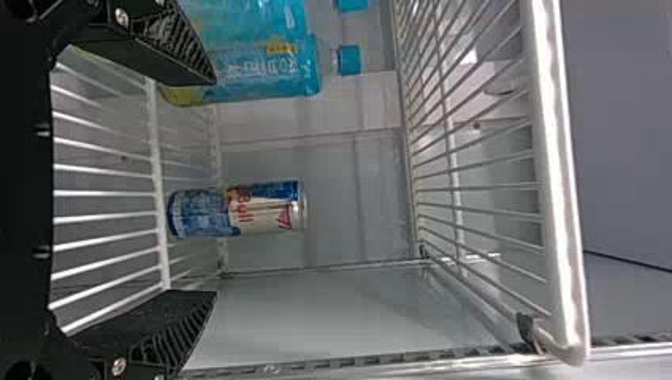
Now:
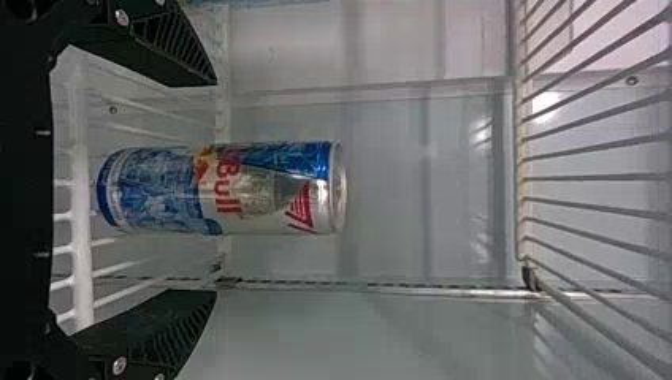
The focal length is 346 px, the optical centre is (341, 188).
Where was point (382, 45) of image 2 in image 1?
[322, 109]
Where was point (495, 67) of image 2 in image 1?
[394, 121]
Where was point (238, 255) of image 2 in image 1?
[232, 257]
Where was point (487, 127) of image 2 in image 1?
[393, 158]
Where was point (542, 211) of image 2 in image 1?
[428, 210]
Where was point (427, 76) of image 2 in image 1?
[352, 129]
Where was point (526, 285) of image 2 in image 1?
[421, 257]
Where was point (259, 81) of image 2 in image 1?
[240, 135]
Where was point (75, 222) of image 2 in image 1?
[159, 234]
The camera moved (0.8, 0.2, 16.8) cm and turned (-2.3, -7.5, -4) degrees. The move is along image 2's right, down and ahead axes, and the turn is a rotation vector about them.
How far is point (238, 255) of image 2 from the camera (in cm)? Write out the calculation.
In image 1: (232, 257)
Lens distortion: small
Corrected for the turn = (232, 257) rotated by (2.3, 7.5, 4) degrees = (277, 235)
Shift in x = 277 − 238 = 39 px
Pixels from centre = 277 − 341 = -64 px
Depth = (focal length × move right − pixels from centre × move ahead) ÷ shift = (346 × 0.8 − (-64) × 16.8) ÷ 39 = (276.8 − (-1075.2)) ÷ 39 = 1352 ÷ 39 = 34.7 cm
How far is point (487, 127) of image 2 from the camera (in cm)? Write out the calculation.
In image 1: (393, 158)
Lens distortion: small
Corrected for the turn = (393, 158) rotated by (2.3, 7.5, 4) degrees = (443, 148)
Shift in x = 443 − 487 = -44 px
Pixels from centre = 443 − 341 = 102 px
Depth = (focal length × move right − pixels from centre × move ahead) ÷ shift = (346 × 0.8 − 102 × 16.8) ÷ (-44) = (276.8 − 1713.6) ÷ (-44) = -1436.8 ÷ (-44) = 32.7 cm
